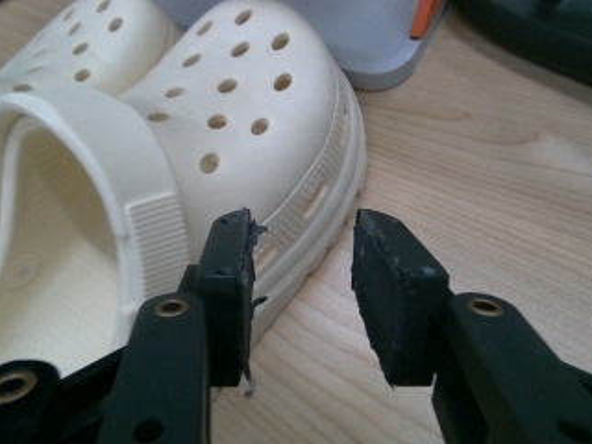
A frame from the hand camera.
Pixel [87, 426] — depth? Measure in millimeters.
about 58 mm
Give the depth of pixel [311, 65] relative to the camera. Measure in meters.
about 0.166 m
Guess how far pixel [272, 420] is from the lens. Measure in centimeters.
about 16.1 cm
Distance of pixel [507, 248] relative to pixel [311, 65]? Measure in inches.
about 4.4 in
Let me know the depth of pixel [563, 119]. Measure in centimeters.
about 19.9 cm
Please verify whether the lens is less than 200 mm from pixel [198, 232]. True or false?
true
